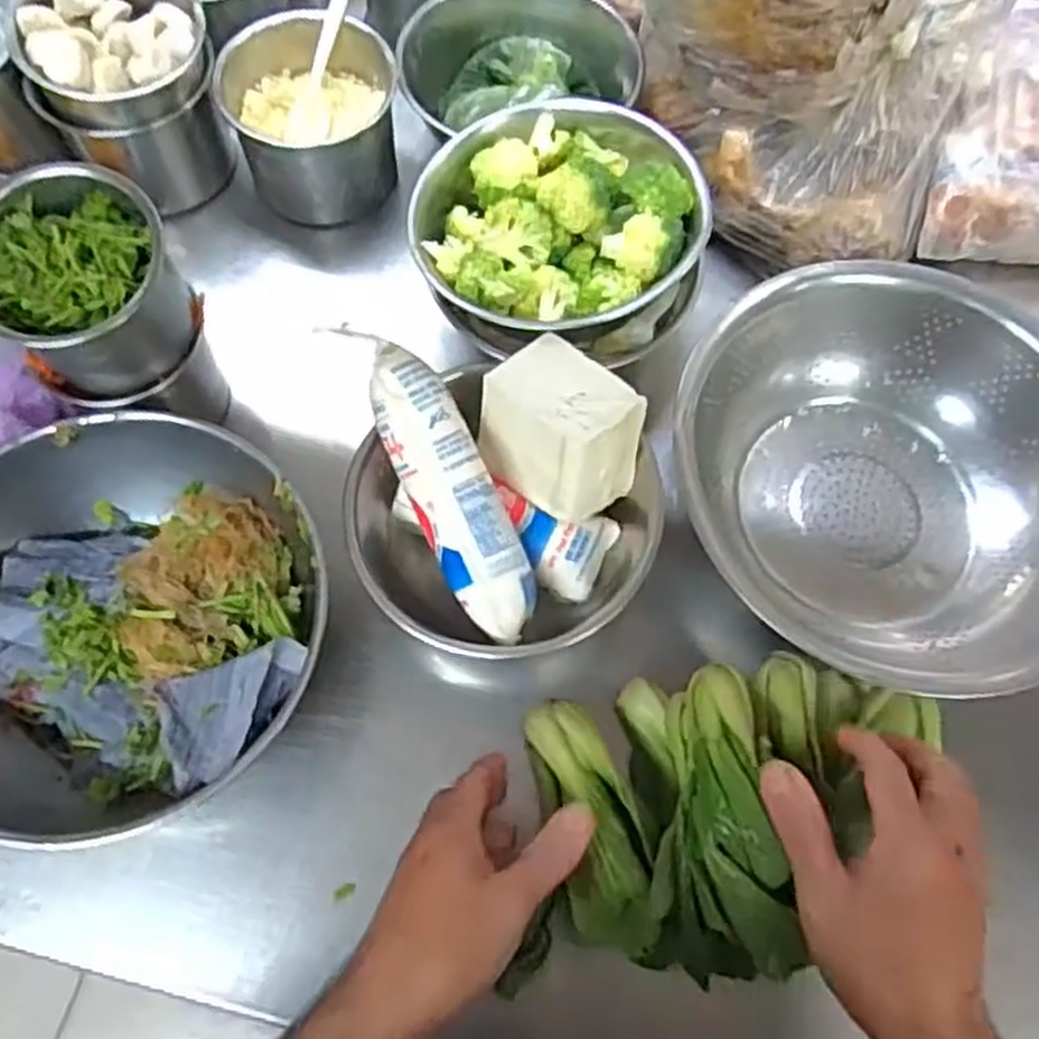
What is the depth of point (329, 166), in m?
0.567
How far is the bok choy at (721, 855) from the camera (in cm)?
42.4
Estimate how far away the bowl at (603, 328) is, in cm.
52.2
